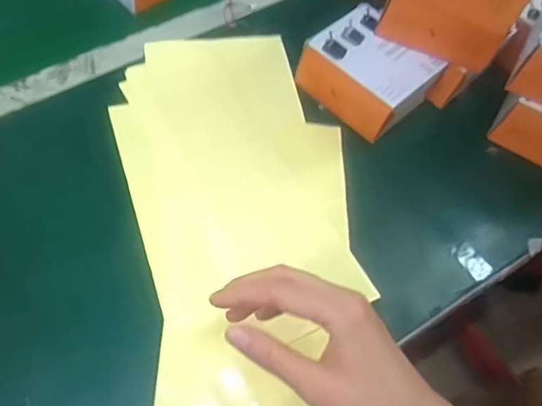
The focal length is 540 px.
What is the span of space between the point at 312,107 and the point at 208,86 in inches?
4.71

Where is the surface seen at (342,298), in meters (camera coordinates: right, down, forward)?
(0.041, 0.060, 0.368)

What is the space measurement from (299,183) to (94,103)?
0.234m

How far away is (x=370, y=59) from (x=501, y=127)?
16.7 cm

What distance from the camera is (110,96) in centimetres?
57.0

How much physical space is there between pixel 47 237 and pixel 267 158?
0.243 meters

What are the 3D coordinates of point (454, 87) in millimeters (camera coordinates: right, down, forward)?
(185, -125, 611)

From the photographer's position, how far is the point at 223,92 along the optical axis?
616 millimetres

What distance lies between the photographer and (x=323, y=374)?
1.154ft

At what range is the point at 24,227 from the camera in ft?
1.620

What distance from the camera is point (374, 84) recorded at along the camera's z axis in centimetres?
56.2

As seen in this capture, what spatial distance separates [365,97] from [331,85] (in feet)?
0.144

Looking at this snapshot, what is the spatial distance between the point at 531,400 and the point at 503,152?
53.5 centimetres

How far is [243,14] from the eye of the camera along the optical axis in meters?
0.671

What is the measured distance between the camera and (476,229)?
58.1cm

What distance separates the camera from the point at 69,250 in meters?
0.499

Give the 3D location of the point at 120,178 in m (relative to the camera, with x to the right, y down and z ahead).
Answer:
(-0.152, -0.025, 0.524)

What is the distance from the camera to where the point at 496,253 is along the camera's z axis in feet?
1.877
